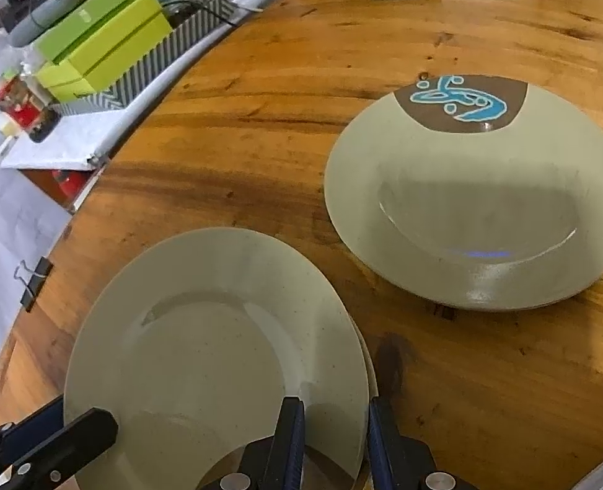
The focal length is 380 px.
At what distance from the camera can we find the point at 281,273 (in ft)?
0.486

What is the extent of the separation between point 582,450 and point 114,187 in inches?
14.58

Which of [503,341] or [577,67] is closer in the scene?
[503,341]

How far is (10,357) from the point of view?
10.44 inches

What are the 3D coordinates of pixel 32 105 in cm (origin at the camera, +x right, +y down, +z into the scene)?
(-47.4, -26.9, 52.1)

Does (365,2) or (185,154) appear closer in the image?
(185,154)

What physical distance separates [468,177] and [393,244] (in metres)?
0.055

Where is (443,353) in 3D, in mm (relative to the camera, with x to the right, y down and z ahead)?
(56, 42, 139)

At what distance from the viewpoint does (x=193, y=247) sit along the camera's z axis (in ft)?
0.549

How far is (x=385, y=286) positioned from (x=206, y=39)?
1.569ft

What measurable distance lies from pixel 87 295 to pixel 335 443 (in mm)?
221

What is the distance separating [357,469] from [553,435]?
76mm

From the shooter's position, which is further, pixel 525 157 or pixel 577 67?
pixel 577 67

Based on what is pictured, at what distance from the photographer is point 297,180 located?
0.730 feet

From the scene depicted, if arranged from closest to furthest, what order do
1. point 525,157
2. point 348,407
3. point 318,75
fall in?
point 348,407 < point 525,157 < point 318,75

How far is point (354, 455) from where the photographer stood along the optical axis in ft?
0.348

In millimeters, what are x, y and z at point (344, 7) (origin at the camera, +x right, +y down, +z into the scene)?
(40, -264, 358)

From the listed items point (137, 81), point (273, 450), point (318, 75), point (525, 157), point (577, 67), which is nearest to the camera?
point (273, 450)

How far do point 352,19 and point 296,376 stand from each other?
1.126 feet

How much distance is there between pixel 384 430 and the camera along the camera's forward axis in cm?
9.1

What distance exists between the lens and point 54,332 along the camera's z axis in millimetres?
248

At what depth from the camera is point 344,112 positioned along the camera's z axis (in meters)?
0.244

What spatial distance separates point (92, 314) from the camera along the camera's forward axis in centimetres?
17.2
